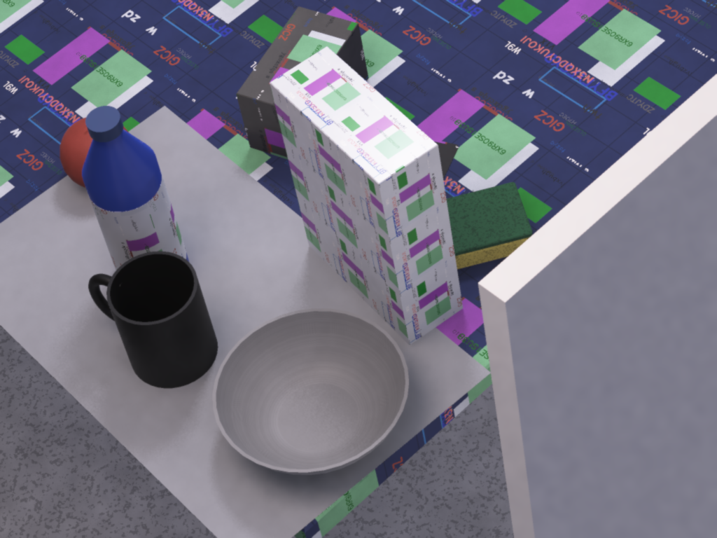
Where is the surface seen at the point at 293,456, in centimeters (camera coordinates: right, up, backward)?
(-5.5, -15.9, -175.1)

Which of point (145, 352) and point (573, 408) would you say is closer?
point (573, 408)

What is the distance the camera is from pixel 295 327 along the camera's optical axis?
70.72 inches

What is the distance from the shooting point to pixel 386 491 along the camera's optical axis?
270.8cm

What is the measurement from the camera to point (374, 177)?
5.397ft

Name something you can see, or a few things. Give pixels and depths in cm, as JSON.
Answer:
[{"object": "bottle", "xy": [127, 191], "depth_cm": 177.0}, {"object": "mug", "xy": [154, 298], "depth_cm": 183.9}]

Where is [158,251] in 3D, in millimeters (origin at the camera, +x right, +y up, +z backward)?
(-179, 16, -1839)

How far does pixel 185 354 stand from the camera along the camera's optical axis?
1788 mm

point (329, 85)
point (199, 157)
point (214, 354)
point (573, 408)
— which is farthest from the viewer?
point (199, 157)

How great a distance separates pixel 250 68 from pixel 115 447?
907 millimetres

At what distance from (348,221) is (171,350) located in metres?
0.19

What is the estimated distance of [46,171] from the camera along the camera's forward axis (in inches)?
78.71

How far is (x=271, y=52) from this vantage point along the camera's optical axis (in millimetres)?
1949

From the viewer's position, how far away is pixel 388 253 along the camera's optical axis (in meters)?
1.72

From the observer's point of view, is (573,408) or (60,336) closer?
(573,408)

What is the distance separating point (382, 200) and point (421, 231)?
73 mm

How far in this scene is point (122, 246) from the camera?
182.8 cm

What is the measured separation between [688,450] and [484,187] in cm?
57.1
